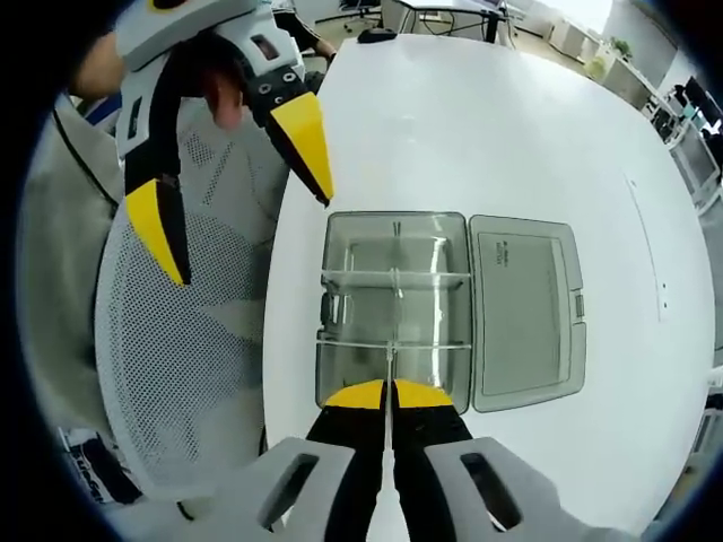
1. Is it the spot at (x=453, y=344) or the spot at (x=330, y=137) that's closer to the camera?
Of the spot at (x=453, y=344) and the spot at (x=330, y=137), the shallower in depth is the spot at (x=453, y=344).
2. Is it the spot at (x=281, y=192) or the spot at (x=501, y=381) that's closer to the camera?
Of the spot at (x=281, y=192) and the spot at (x=501, y=381), the shallower in depth is the spot at (x=501, y=381).
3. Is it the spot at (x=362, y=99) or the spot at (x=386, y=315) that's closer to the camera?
Of the spot at (x=362, y=99) and the spot at (x=386, y=315), the shallower in depth is the spot at (x=386, y=315).
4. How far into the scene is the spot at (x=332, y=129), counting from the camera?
The range from the camera to the spot at (x=332, y=129) is 28.9 cm.
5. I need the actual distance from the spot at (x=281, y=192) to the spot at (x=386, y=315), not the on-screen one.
The Euclidean distance from the spot at (x=281, y=192) to the spot at (x=386, y=315) measures 21.3 cm.
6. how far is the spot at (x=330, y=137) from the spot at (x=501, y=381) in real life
The spot at (x=501, y=381) and the spot at (x=330, y=137) are 34.5 cm apart.
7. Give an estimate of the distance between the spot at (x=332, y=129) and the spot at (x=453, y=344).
The spot at (x=453, y=344) lies at a distance from the spot at (x=332, y=129) of about 31.4 cm.
